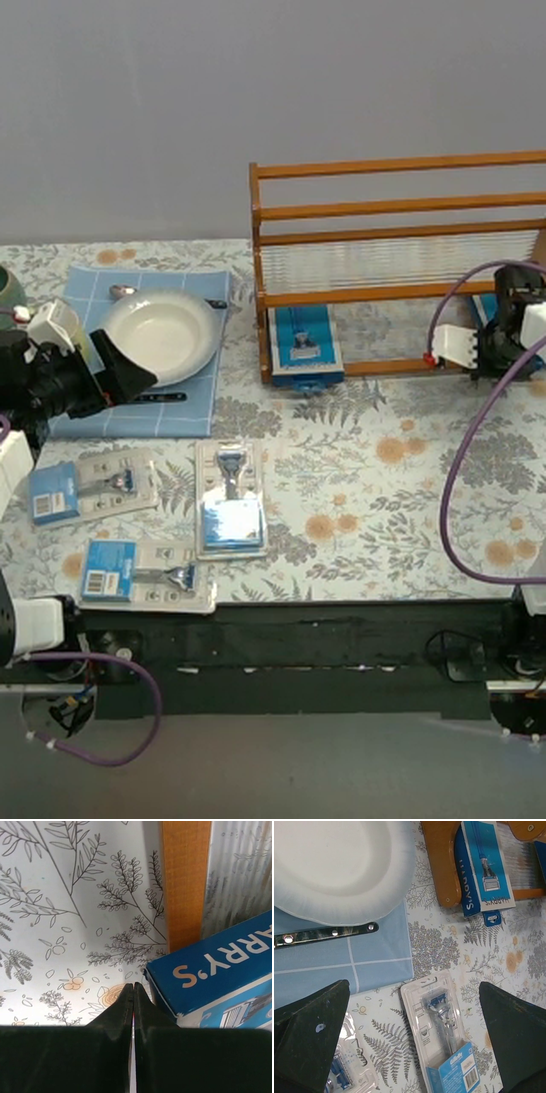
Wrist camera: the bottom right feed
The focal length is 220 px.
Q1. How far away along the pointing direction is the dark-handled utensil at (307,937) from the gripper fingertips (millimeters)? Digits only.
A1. 77

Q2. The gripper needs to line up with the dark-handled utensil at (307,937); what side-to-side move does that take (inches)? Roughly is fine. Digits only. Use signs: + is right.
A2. -4

